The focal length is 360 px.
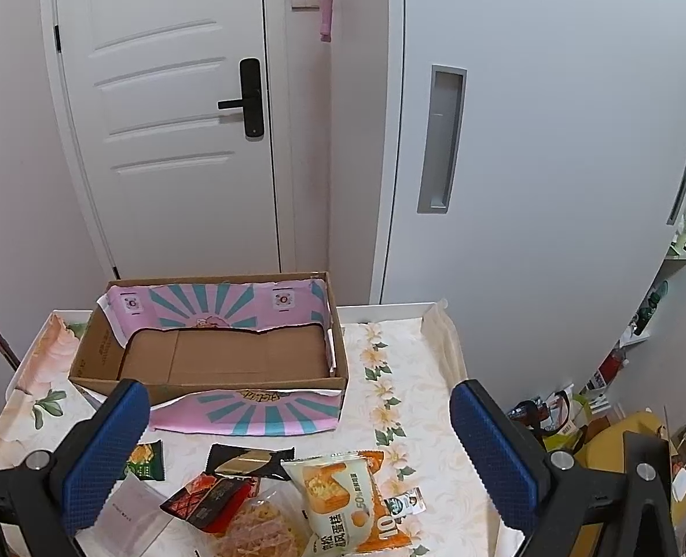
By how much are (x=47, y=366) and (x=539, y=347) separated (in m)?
0.982

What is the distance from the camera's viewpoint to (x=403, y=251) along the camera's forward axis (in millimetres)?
505

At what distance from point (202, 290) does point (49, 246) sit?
977 mm

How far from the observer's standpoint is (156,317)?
45.9 centimetres

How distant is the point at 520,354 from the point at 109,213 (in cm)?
146.3

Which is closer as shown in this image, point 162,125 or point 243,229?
point 162,125

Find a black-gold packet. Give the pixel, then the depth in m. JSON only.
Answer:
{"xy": [248, 460], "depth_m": 0.345}

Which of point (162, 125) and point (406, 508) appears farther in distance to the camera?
point (162, 125)

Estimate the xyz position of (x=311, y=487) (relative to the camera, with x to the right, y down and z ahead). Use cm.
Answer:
(-2.4, 19.5, 28.9)

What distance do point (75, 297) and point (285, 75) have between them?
1.140 metres

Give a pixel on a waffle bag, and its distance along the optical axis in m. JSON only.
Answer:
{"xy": [255, 543], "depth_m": 0.256}

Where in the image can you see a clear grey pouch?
[134,513]

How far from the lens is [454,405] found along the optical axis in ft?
0.352

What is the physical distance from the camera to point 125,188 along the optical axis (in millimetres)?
1130

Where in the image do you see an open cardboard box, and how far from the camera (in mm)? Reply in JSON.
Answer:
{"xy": [216, 356], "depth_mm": 459}

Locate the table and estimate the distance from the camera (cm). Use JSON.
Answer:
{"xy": [436, 390], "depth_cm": 44.5}

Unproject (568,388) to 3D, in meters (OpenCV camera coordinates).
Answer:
(0.695, 0.326, 0.884)

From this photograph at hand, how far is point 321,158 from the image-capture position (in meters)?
1.185

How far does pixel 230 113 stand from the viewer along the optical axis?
103.8 centimetres

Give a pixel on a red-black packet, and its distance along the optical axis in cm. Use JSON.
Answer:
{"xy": [204, 504], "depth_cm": 27.3}

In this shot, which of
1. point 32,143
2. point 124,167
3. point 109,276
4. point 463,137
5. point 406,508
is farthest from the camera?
point 109,276

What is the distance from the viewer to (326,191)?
1268 millimetres

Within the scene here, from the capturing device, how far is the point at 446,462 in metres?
0.360
